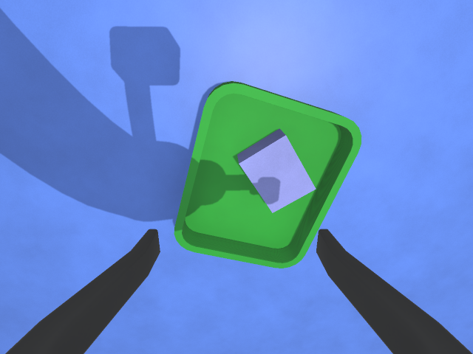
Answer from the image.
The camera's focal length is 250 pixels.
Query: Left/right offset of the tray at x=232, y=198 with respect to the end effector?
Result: 0.5 cm to the left
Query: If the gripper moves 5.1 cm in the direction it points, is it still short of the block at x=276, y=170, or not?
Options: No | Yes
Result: Yes
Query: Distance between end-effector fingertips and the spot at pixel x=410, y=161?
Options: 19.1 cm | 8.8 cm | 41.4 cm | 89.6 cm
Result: 19.1 cm
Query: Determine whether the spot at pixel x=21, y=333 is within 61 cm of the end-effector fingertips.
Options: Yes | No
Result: Yes
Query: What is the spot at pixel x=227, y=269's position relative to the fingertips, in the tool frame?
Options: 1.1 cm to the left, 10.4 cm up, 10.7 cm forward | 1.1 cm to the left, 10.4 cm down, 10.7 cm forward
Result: 1.1 cm to the left, 10.4 cm down, 10.7 cm forward
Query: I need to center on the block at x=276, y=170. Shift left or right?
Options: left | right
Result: right
